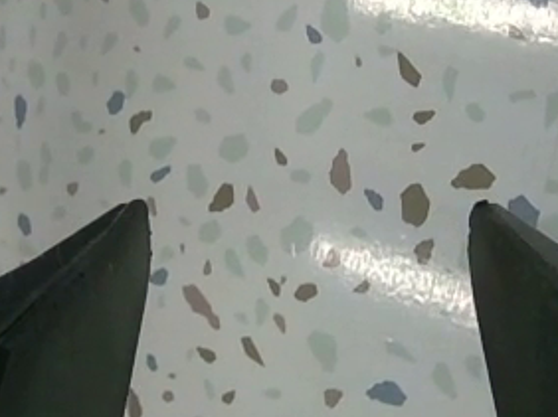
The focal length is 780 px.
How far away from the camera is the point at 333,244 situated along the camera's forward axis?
0.375m

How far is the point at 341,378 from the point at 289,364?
30 mm

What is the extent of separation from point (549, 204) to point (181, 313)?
212mm

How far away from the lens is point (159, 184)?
0.440 meters

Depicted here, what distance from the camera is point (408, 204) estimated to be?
0.351 meters

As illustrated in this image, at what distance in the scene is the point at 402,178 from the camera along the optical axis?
1.152 feet

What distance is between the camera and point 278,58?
1.264 feet

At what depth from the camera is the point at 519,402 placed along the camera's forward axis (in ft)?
0.386

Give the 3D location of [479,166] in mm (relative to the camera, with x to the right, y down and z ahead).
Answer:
(86, -18, 329)

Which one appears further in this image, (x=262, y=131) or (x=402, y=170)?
(x=262, y=131)

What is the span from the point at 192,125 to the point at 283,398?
0.149 meters

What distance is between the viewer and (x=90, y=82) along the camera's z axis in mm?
466

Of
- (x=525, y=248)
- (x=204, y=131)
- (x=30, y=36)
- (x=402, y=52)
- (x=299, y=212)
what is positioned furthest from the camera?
(x=30, y=36)

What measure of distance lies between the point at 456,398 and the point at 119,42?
26.8cm

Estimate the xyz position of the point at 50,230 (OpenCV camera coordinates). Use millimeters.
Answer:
(-142, 13, 497)

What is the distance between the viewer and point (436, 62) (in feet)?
1.103

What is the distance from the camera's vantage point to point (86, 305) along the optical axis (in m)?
0.111

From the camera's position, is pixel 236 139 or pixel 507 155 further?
pixel 236 139

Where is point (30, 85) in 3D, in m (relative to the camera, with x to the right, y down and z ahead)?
(-0.158, -0.079, 0.499)

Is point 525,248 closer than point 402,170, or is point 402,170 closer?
point 525,248

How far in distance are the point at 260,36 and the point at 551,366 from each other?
0.312 m

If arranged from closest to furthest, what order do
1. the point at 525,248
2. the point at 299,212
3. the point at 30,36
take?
the point at 525,248, the point at 299,212, the point at 30,36

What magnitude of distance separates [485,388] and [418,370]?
3.2 cm
